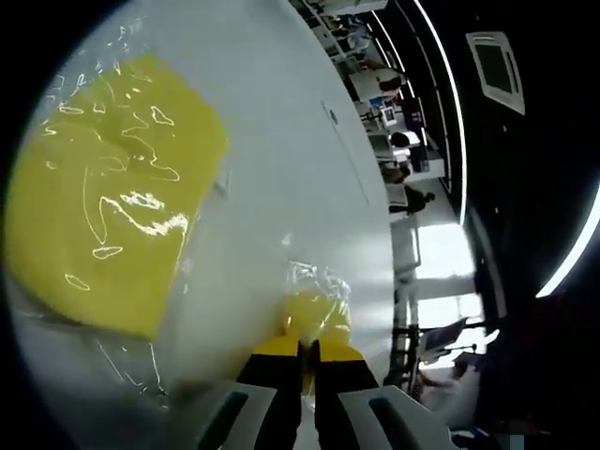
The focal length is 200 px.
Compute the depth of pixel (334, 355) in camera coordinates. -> 8.4 cm
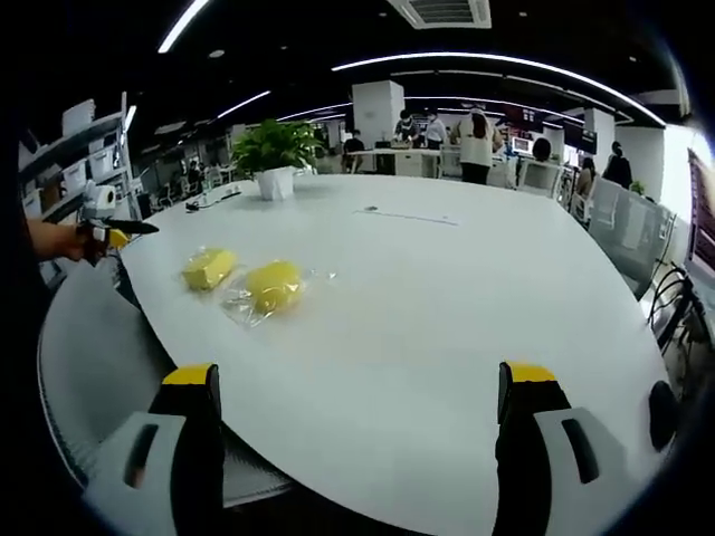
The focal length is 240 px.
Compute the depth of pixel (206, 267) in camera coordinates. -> 34.6 cm
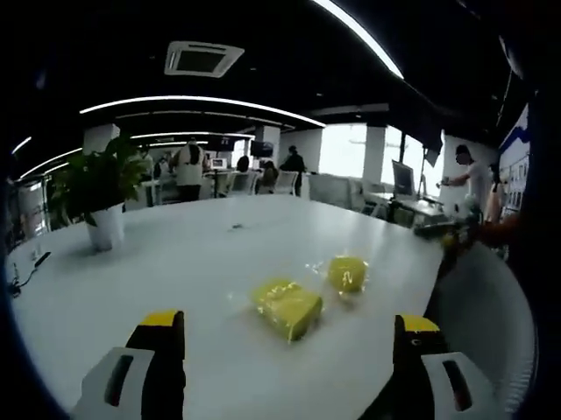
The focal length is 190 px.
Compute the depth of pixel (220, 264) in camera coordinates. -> 39.9 cm
